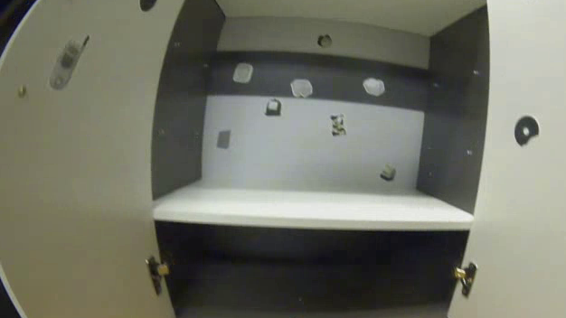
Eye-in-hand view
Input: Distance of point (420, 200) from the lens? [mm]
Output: 486 mm
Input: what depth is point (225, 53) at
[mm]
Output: 616 mm
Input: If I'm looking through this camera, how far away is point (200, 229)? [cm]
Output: 59.7 cm
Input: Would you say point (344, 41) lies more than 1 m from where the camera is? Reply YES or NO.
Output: NO
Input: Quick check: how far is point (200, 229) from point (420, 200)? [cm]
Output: 46.1 cm
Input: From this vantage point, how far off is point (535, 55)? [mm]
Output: 236 mm
